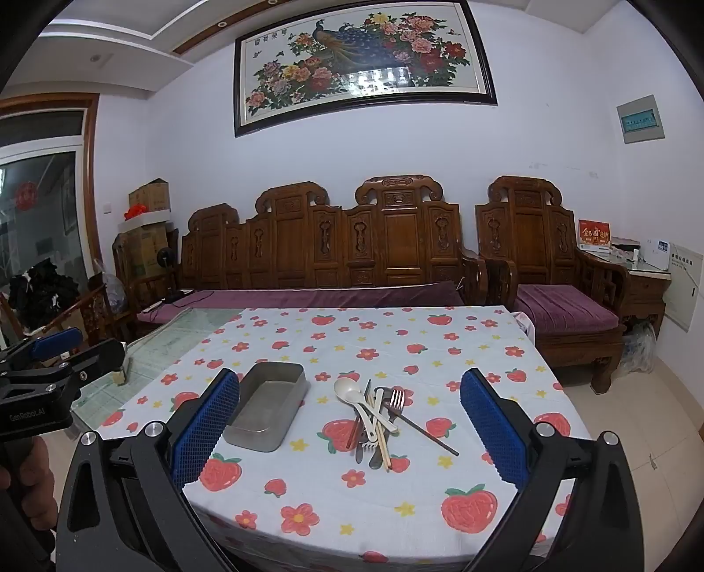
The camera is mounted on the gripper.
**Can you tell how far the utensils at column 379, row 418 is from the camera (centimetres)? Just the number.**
44.1

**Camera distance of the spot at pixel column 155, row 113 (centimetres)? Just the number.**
169.5

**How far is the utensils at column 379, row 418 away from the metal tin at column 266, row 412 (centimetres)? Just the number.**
22.3

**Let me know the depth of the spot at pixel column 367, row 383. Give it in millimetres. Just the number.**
552

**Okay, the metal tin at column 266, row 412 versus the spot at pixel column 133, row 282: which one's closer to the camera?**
metal tin at column 266, row 412

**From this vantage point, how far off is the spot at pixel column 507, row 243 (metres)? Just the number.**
1.389

